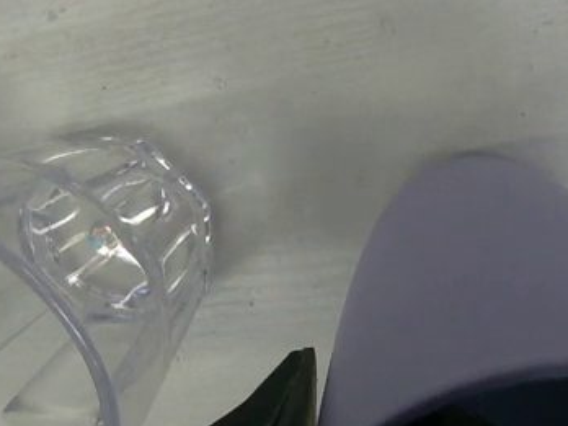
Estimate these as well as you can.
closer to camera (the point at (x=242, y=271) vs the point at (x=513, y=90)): The point at (x=513, y=90)
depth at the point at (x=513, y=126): 175 mm
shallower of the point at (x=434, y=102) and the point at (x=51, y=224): The point at (x=434, y=102)
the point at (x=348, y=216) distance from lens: 193 mm
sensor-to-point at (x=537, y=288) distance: 104 mm
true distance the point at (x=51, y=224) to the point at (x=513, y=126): 146 mm
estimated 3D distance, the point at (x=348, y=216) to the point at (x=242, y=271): 39 mm
